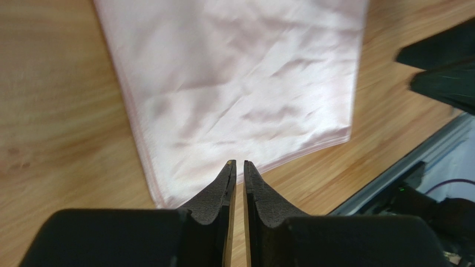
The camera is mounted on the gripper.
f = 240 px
The pink cloth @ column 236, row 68 lies ahead of the gripper tips, along the gripper axis, by 9.4 cm.
In the left-right direction, the pink cloth is displaced from the claw by 0.4 cm to the left.
